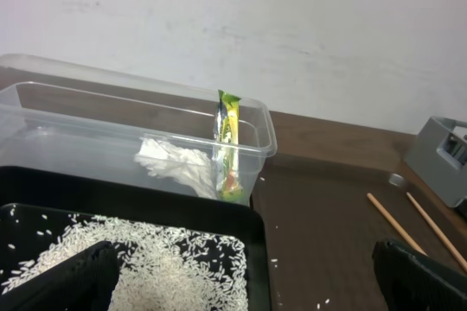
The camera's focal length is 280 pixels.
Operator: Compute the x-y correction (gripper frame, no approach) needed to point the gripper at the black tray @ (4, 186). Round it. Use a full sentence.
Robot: To center the black tray @ (4, 186) on the tool axis, the gripper moves 9 inches left and 3 inches down.
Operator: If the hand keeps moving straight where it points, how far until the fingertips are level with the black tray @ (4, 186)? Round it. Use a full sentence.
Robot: The gripper's remaining advance to be level with the black tray @ (4, 186) is 6 inches.
